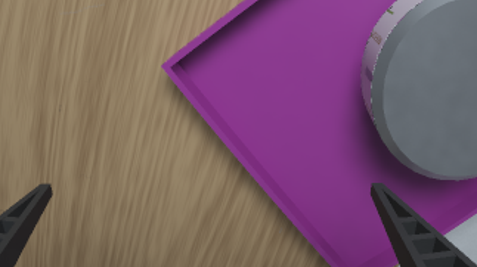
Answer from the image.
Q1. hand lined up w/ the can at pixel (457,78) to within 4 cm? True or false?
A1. False

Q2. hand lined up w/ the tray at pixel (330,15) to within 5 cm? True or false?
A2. False

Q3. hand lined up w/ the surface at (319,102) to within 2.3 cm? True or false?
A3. False

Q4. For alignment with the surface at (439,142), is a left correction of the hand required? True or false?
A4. False

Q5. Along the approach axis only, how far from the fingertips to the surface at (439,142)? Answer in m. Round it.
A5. The approach depth from the fingertips to the surface at (439,142) is about 0.03 m.

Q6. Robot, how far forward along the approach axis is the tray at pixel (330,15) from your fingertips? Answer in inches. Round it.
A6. The forward distance from the fingertips along the gripper's pointing direction to the tray at pixel (330,15) is 3 in.

